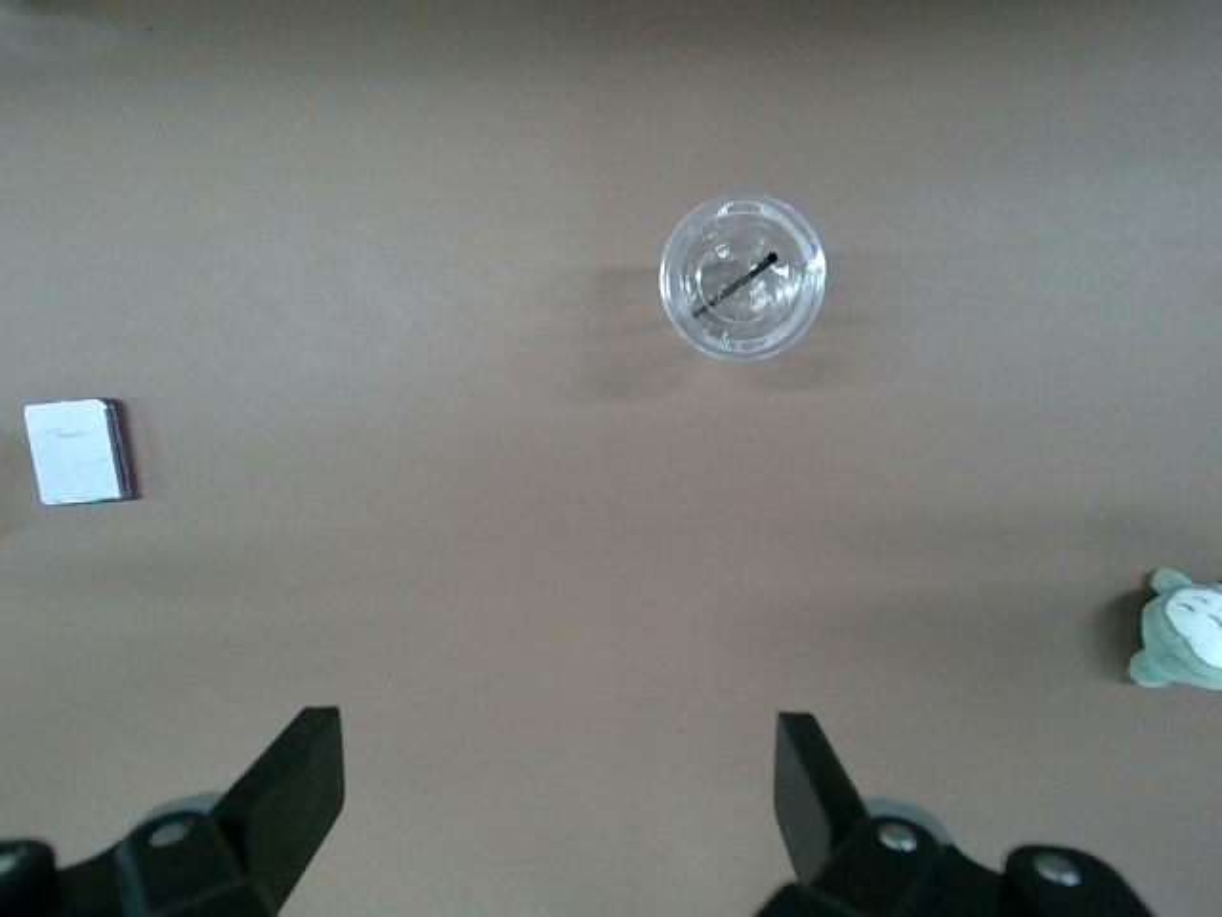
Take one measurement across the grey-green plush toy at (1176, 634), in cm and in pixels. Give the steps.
Actual size ~ 8.2 cm
Opposite edges: (1175, 681), (1178, 574)
Apparent size = sqrt((1178 - 1175)**2 + (681 - 574)**2) = 107 px
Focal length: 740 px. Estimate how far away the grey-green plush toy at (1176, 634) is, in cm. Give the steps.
Distance from the camera = focal length * actual size / apparent size = 740 * 8.2 / 107 = 56.7 cm
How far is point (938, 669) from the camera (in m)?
0.605
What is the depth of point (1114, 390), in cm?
56.8
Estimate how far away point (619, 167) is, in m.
0.572
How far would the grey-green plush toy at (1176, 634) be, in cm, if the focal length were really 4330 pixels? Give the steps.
Distance from the camera = focal length * actual size / apparent size = 4330 * 8.2 / 107 = 331.8 cm
